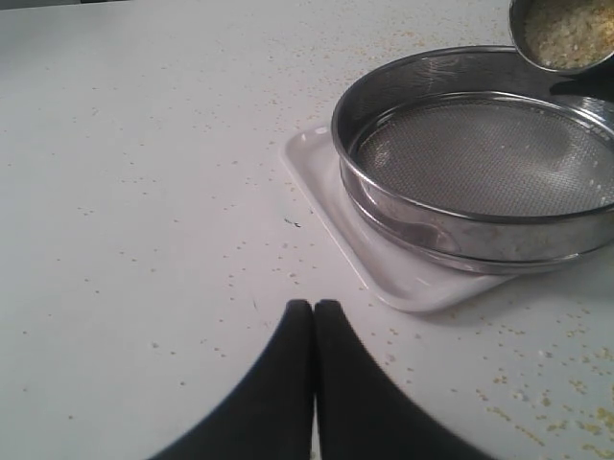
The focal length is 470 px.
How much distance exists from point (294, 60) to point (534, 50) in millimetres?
249

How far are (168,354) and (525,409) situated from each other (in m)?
0.18

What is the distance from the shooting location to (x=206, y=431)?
0.214 feet

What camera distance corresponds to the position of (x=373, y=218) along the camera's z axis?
285 mm

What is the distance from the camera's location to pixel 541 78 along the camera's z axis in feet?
1.18

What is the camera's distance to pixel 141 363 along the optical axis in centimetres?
25.9

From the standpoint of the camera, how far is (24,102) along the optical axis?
486mm

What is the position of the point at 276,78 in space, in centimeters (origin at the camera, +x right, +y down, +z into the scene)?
(-3.0, -13.4, 48.3)

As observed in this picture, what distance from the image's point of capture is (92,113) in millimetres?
460

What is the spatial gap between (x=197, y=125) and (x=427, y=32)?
28.2 cm

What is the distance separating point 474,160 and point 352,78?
17.0 centimetres

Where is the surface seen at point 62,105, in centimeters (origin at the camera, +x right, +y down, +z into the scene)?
(-24.2, -10.3, 47.5)

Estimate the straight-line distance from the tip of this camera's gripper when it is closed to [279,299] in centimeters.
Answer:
16.5

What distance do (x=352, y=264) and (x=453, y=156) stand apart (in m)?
0.13

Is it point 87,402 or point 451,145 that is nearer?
point 87,402

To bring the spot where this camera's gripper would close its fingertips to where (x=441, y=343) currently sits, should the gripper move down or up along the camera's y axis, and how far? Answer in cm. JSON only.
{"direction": "down", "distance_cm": 4.0}

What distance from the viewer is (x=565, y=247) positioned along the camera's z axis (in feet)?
0.85

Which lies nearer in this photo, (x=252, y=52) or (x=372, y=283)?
(x=372, y=283)

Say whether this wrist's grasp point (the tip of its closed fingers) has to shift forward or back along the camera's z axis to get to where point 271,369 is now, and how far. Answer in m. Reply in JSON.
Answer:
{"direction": "back", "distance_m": 0.036}

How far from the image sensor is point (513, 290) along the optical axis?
276mm

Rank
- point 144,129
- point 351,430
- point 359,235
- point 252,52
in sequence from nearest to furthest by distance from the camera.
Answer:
point 351,430, point 359,235, point 144,129, point 252,52

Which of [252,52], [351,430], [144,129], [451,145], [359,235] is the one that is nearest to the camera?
[351,430]

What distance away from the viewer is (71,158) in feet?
1.33

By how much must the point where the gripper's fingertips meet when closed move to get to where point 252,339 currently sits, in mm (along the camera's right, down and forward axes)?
(-31, 41, 145)

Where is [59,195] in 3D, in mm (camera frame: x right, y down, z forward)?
(-191, -10, 370)

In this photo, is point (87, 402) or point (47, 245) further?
point (47, 245)

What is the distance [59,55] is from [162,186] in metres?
0.31
